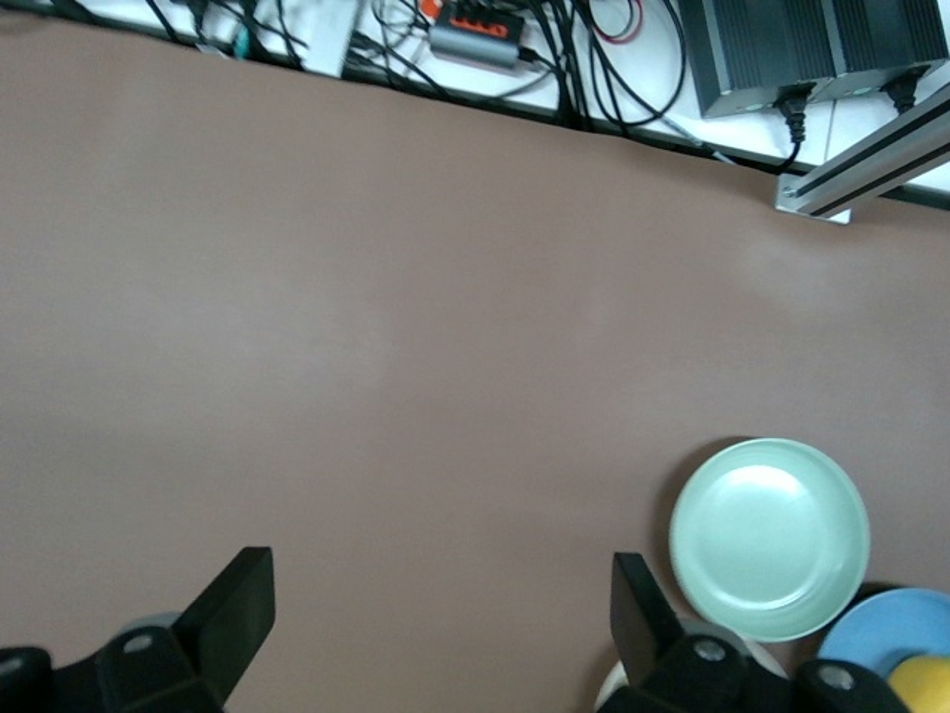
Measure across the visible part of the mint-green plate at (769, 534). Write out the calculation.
Real size ≈ 19.9 cm
Edge pixels: (679, 497), (862, 579)
Apparent size = sqrt((862 - 679)^2 + (579 - 497)^2) = 201 px
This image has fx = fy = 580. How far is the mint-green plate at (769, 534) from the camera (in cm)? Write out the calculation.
Distance from the camera = focal length * real size / apparent size = 580 * 19.9 / 201 = 57.4 cm
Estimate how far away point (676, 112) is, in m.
0.60
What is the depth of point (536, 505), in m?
0.58
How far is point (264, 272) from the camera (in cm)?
58.4
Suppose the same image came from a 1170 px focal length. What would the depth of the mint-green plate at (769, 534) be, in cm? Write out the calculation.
Distance from the camera = focal length * real size / apparent size = 1170 * 19.9 / 201 = 115.8 cm
